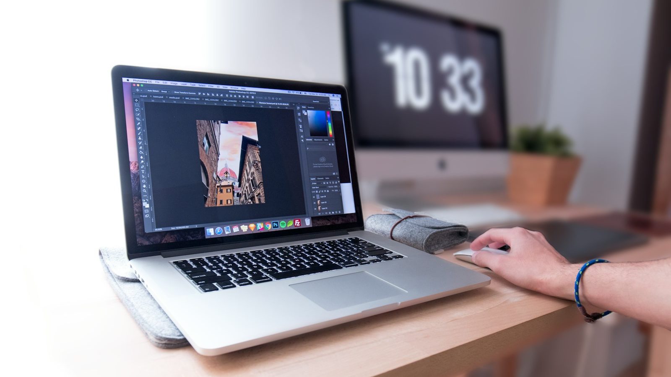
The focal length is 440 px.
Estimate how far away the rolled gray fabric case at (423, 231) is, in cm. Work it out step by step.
Edge pixels: (366, 218), (462, 243)
Physical size ≈ 16.8 cm
Apparent size = √((462 − 366)² + (243 − 218)²) = 99 px
Distance = focal length × physical size ÷ apparent size = 440 × 16.8 ÷ 99 = 74.7 cm
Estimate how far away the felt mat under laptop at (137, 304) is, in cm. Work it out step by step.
Edge pixels: (103, 247), (172, 348)
Physical size ≈ 13.1 cm
Apparent size = √((172 − 103)² + (348 − 247)²) = 122 px
Distance = focal length × physical size ÷ apparent size = 440 × 13.1 ÷ 122 = 47.2 cm
